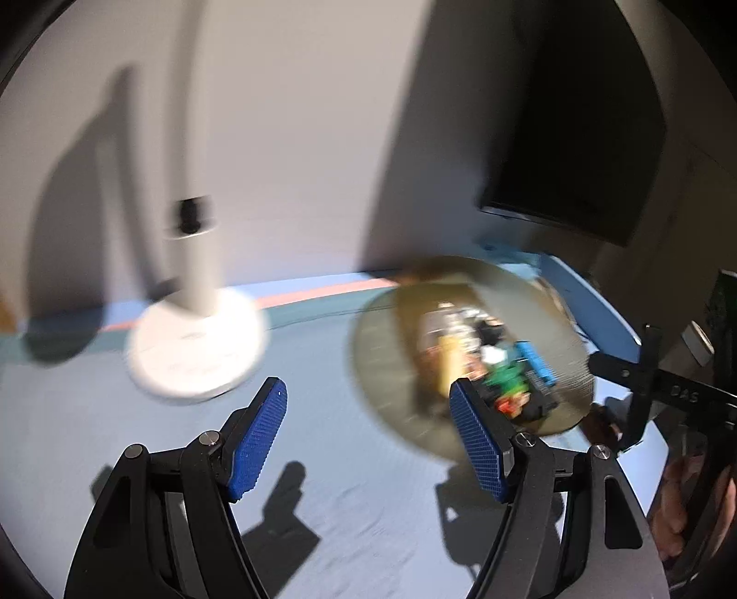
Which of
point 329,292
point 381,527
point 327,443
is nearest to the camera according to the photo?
point 381,527

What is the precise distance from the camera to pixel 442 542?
0.166m

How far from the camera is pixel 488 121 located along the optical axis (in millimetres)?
338

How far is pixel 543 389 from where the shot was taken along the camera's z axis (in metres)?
0.268

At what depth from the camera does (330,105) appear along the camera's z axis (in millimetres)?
256

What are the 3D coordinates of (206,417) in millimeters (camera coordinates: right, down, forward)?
(-143, 98, 211)

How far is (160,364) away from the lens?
0.219m

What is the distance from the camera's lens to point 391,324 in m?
0.352

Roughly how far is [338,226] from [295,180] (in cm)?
9.2

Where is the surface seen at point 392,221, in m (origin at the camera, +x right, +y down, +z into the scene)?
(0.040, -0.127, 0.406)

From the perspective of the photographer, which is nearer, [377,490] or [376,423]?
[377,490]

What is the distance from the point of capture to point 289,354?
28.8 cm

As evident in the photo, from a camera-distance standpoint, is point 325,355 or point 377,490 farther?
point 325,355

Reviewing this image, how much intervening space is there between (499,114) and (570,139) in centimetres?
12.1

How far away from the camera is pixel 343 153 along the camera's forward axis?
304 mm

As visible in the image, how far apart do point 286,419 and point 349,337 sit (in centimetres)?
12.4

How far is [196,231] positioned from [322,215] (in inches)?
6.67

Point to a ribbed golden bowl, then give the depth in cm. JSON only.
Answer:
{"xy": [383, 350], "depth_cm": 31.8}
